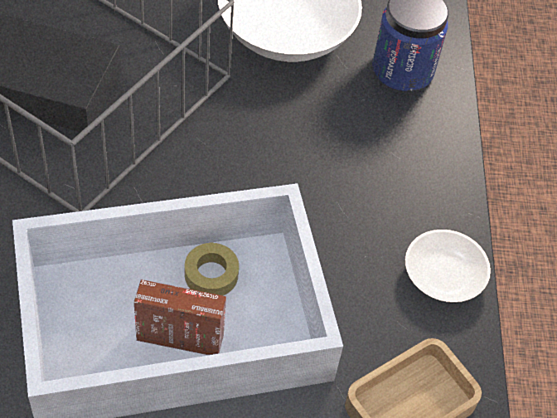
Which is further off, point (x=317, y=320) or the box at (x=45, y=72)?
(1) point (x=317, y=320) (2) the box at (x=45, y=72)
2
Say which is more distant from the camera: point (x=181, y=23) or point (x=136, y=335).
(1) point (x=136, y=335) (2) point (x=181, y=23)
2
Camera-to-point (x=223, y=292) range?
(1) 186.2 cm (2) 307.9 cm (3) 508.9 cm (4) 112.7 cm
4
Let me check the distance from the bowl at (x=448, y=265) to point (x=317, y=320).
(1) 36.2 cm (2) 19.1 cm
2
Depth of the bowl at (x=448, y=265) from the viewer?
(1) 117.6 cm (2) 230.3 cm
1
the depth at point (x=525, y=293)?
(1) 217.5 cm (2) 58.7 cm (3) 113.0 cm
1
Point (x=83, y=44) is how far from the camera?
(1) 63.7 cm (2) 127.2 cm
2
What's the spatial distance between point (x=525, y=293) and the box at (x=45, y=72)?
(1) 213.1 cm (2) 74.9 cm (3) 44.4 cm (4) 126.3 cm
4
